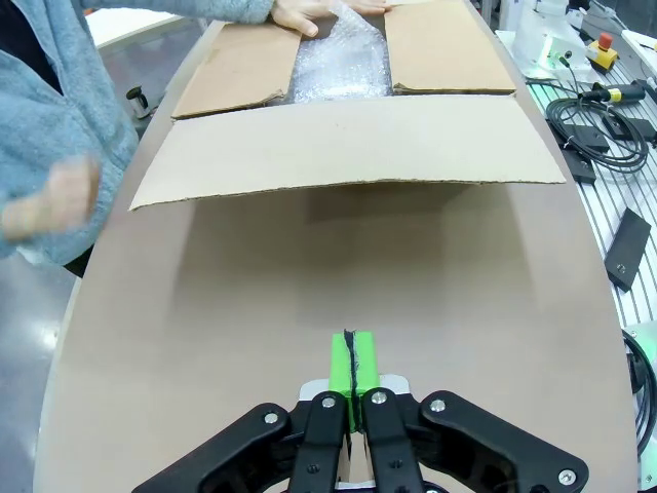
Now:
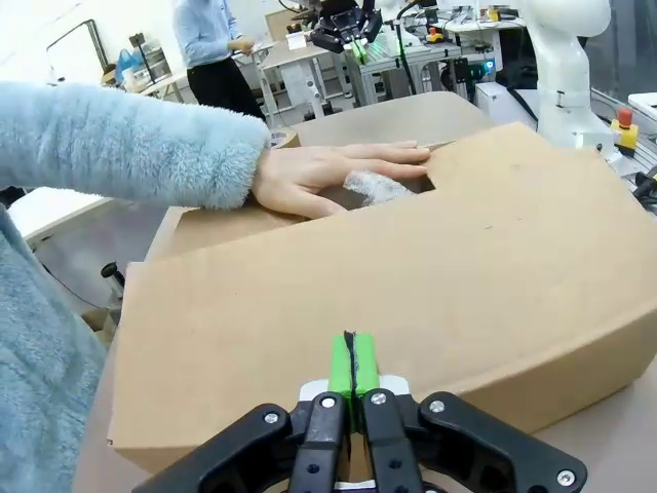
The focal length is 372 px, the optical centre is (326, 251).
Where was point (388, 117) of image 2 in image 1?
out of view
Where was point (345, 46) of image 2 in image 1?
out of view
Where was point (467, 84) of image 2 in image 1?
out of view
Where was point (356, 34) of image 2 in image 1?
out of view
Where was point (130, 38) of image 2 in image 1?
out of view
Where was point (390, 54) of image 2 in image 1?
out of view
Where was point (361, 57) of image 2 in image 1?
out of view
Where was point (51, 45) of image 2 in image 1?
out of view
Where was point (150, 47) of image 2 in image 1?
out of view
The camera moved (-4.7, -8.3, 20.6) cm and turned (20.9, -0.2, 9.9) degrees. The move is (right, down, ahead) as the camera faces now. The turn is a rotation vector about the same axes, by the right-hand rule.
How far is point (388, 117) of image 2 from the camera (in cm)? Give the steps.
In image 1: out of view, so can't triangulate
Depth by eye ≈ 67.8 cm
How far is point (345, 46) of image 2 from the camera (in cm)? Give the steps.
In image 1: out of view, so can't triangulate
Depth by eye ≈ 52.1 cm
